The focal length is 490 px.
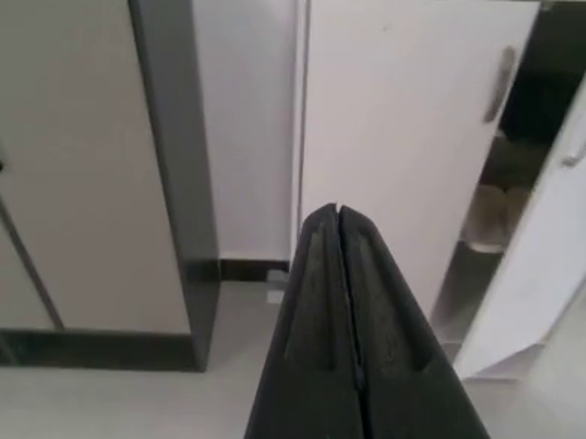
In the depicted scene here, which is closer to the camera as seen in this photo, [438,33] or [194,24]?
[438,33]

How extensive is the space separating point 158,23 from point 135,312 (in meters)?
0.45

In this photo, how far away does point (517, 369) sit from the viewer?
0.91 metres

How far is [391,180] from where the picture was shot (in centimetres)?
60.7

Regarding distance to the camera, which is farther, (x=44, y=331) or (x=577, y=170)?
(x=44, y=331)

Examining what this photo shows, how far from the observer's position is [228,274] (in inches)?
42.10

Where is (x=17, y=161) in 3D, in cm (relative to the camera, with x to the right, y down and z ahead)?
(-33.1, -6.9, 59.8)

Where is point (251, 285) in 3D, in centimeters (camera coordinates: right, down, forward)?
(-9.3, 14.2, 105.9)

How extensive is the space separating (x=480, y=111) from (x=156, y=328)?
588 mm

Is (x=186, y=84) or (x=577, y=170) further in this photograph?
(x=186, y=84)

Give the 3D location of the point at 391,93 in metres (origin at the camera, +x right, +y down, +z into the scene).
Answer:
(0.103, -0.132, 0.529)

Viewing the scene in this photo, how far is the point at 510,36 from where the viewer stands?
49.0 centimetres

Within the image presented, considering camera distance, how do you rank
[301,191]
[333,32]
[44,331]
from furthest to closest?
[44,331]
[301,191]
[333,32]

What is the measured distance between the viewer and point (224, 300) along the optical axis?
1029mm

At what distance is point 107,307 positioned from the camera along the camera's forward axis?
0.78m

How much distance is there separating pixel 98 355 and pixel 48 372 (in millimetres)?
113

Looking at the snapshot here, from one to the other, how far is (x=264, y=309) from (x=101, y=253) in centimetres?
40.6

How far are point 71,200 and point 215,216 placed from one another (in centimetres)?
36.5

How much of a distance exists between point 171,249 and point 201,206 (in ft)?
0.49

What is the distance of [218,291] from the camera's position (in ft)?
3.42

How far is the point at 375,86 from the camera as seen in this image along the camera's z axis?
52.4 centimetres

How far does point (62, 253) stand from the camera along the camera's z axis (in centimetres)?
70.3

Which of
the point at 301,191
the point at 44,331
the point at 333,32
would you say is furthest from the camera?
the point at 44,331
